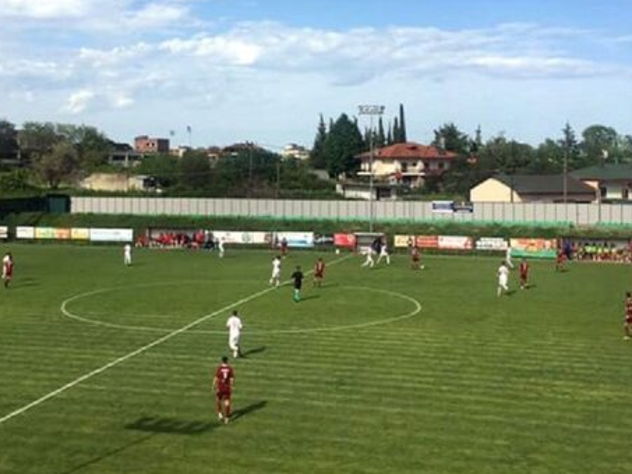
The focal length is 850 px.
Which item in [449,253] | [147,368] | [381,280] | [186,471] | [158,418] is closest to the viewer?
[186,471]

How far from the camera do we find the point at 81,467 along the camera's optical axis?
53.3 ft

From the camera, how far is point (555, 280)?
166 ft

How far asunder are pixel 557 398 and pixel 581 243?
1854 inches

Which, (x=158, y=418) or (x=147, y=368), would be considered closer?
(x=158, y=418)

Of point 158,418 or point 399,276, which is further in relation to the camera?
point 399,276

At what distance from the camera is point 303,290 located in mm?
43474

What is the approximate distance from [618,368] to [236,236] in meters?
50.5

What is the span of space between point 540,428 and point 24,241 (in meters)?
66.4

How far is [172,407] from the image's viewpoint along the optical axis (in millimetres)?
20645

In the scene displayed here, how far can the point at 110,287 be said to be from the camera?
143 feet

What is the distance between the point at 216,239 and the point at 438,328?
42373 mm

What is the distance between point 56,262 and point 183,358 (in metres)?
34.8

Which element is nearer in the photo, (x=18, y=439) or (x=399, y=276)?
(x=18, y=439)

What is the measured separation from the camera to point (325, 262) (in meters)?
59.9

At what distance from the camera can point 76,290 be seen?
42.3m

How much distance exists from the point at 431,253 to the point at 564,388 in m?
46.9

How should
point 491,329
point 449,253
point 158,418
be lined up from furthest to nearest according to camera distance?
1. point 449,253
2. point 491,329
3. point 158,418

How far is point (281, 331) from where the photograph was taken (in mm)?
31404

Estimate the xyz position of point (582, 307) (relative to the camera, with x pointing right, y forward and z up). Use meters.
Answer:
(12.00, 38.73, -3.19)

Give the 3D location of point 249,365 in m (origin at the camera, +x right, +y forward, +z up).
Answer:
(-2.02, 25.46, -3.90)

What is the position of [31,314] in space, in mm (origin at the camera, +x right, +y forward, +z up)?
(-11770, 34572, -3199)

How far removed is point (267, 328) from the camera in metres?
32.0
